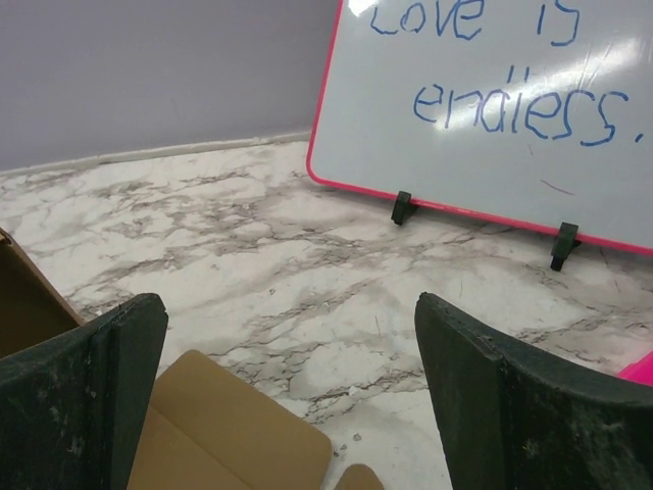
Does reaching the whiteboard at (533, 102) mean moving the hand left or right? Right, I think.
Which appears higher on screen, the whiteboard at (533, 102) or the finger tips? The whiteboard at (533, 102) is higher in the photo.
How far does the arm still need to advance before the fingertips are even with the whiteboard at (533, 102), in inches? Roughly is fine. About 11 inches, forward only.
